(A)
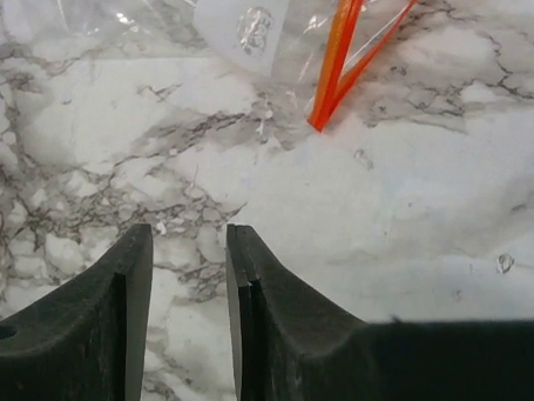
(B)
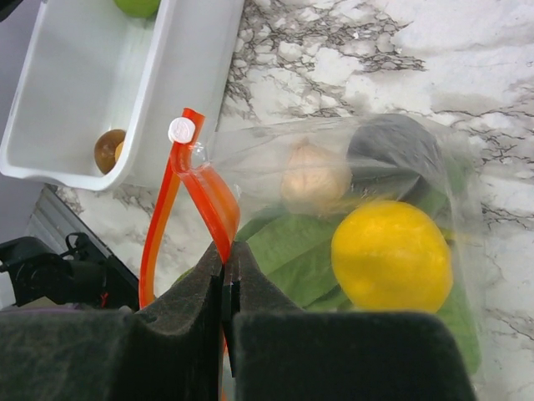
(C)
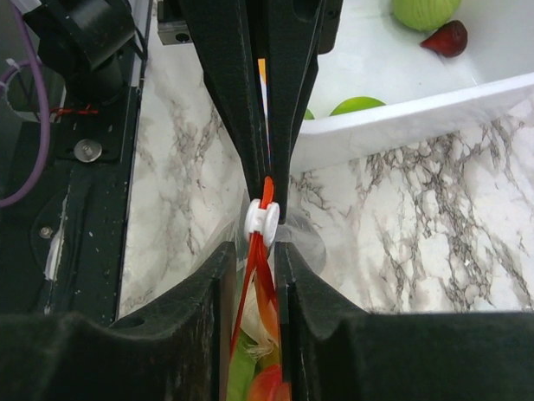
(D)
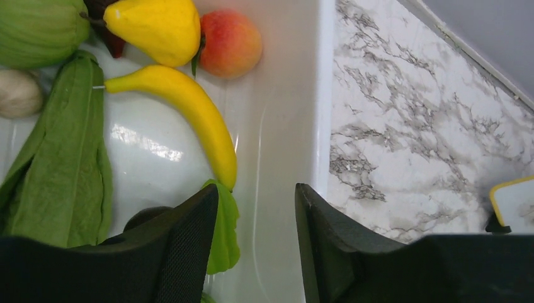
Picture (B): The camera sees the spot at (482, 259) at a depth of 30 cm.
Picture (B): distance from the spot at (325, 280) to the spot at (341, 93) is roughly 23 cm
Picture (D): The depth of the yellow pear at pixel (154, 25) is 24 cm.
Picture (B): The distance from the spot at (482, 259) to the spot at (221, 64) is 36 cm.
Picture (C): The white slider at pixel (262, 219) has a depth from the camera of 13 cm.
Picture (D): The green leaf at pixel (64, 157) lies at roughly 23 cm from the camera.
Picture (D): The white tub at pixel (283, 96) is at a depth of 27 cm.
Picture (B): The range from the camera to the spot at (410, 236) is 22 cm.
